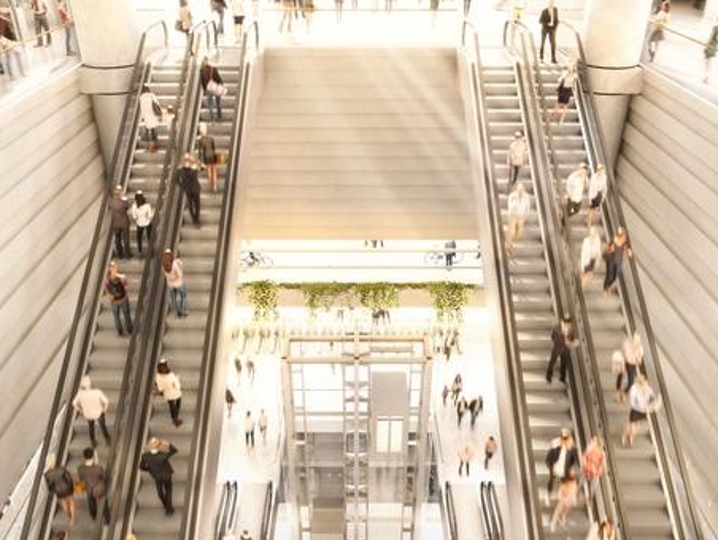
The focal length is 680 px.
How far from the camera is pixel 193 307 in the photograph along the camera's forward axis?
962 centimetres

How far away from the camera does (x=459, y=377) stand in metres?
16.9

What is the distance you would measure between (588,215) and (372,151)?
665 centimetres

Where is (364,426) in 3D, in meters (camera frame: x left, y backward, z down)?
(-0.14, -16.59, 3.85)

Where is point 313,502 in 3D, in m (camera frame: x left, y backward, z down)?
(1.13, -17.00, 5.87)

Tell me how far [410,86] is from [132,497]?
9.85m

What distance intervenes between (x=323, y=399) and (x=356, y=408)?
4.32 metres

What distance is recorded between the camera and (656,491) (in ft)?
26.1

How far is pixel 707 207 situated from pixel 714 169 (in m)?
0.53

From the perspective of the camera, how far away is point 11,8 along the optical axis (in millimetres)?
12617

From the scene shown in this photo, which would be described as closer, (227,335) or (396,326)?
(227,335)

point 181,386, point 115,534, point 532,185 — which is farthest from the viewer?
point 532,185

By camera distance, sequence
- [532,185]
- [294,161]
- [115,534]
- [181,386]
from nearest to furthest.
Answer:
[115,534] < [181,386] < [532,185] < [294,161]

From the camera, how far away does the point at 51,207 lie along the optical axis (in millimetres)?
10748

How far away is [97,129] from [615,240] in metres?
9.11

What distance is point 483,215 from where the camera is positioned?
10.6 meters

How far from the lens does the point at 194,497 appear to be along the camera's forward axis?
7766mm

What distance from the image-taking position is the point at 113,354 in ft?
30.2

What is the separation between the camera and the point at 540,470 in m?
8.19

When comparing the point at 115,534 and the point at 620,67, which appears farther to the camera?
the point at 620,67

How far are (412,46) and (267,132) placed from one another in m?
3.68

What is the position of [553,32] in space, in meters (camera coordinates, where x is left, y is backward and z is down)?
(-3.55, -12.31, -4.33)

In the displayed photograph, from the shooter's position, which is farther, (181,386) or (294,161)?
(294,161)
